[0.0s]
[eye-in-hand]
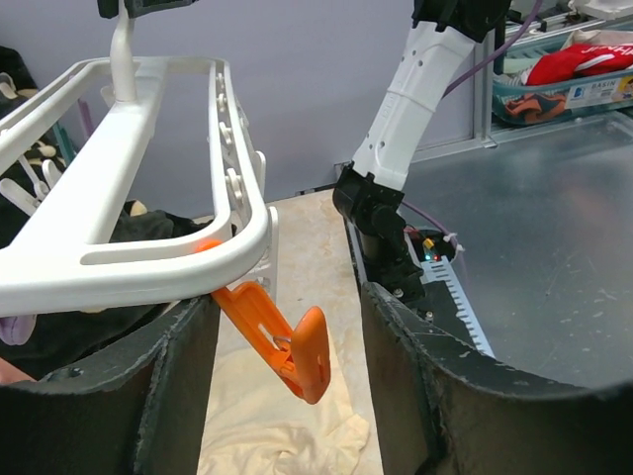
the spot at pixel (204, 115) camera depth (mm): 821
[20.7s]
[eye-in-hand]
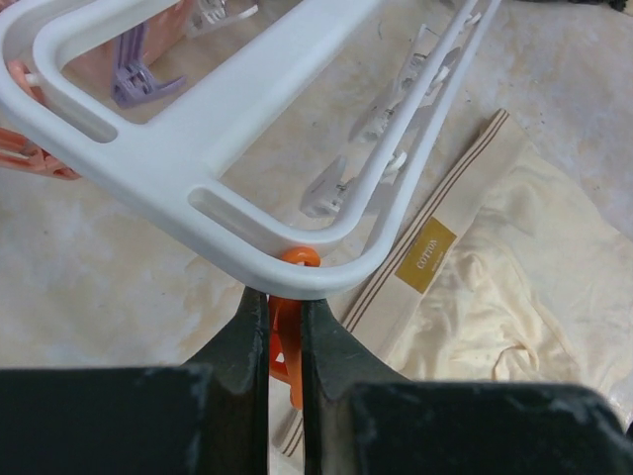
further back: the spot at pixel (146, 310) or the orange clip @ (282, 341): spot at pixel (146, 310)
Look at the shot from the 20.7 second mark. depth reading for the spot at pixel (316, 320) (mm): 106
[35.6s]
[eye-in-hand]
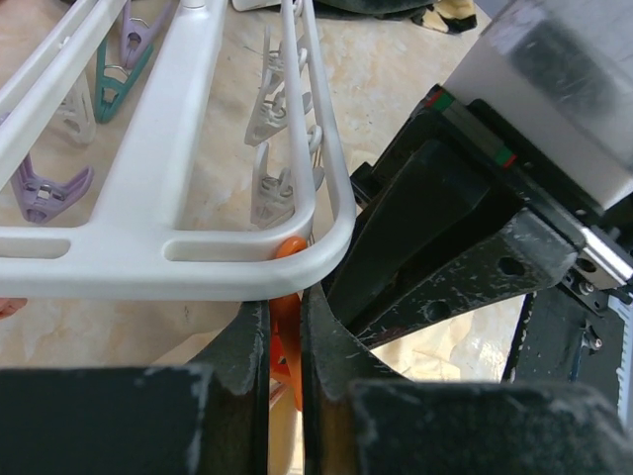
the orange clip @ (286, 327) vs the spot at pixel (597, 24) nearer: spot at pixel (597, 24)
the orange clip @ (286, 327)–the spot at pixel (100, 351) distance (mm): 150
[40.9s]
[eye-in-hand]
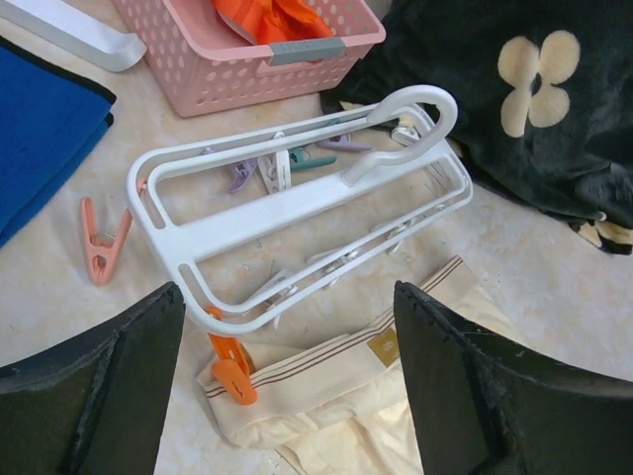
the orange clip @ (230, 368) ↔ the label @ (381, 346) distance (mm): 128
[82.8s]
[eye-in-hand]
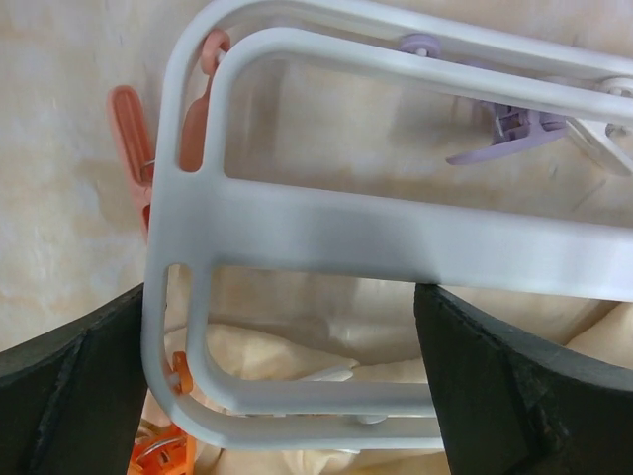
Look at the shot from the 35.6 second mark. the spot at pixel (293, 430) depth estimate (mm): 251
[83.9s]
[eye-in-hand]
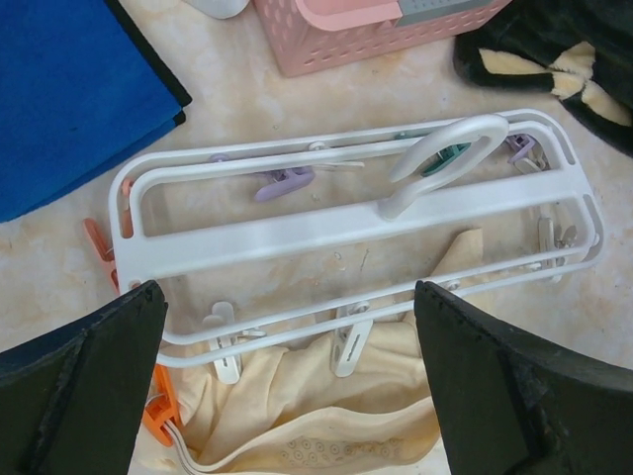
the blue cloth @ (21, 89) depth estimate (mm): 262
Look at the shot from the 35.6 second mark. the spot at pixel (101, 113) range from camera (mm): 272
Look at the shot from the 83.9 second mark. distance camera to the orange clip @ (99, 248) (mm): 277
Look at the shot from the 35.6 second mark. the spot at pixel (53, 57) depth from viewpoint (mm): 165
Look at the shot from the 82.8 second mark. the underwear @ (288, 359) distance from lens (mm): 173
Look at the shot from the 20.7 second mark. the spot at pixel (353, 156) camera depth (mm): 308
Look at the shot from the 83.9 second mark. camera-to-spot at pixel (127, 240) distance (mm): 245
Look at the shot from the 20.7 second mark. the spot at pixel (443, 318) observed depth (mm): 286
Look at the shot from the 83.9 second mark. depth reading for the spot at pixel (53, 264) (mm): 270
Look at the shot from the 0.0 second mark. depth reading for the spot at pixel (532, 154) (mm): 793
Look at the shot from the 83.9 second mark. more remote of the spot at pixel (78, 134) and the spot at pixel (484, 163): spot at pixel (484, 163)
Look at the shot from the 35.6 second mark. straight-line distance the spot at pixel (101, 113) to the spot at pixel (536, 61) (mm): 270
